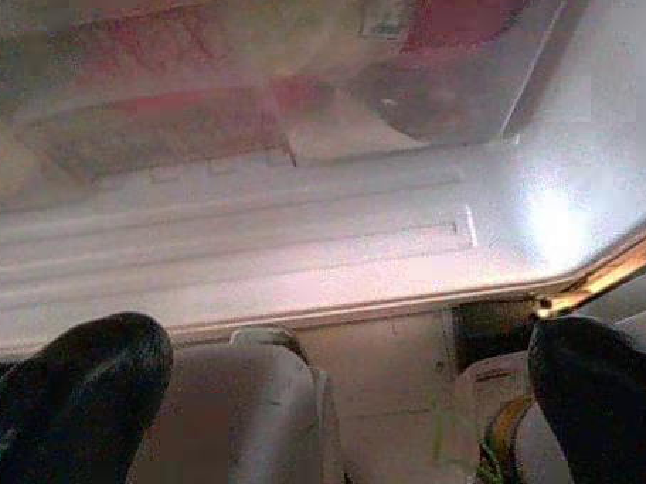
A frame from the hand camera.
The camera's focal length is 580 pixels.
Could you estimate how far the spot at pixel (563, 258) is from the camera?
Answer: 43.0cm
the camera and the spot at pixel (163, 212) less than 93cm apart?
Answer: yes
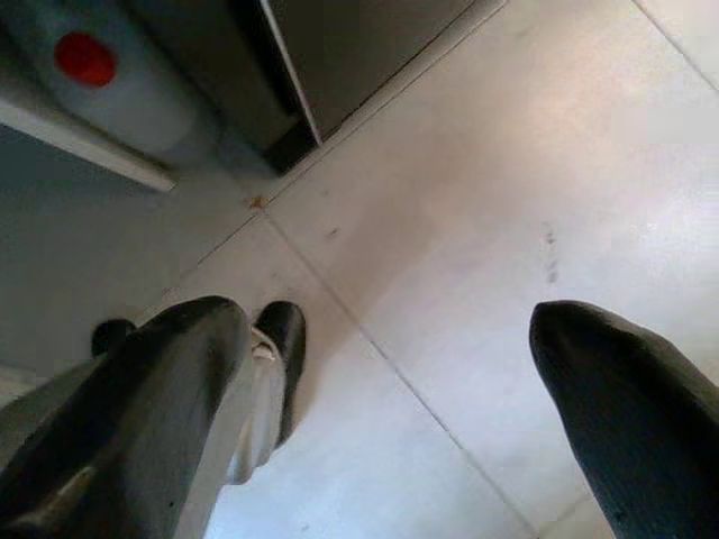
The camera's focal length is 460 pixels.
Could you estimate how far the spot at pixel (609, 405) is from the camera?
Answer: 7.5cm
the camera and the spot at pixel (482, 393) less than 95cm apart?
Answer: yes
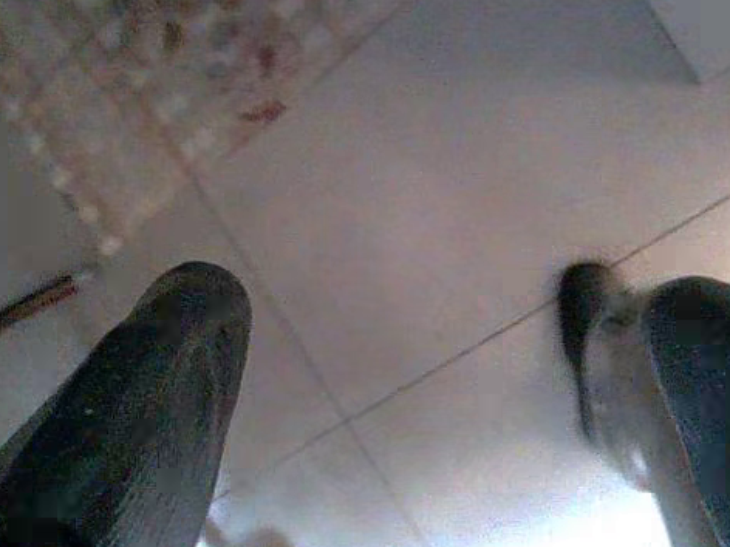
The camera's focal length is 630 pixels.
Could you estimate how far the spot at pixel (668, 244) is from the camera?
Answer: 57.8cm
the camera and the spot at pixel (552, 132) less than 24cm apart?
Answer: no
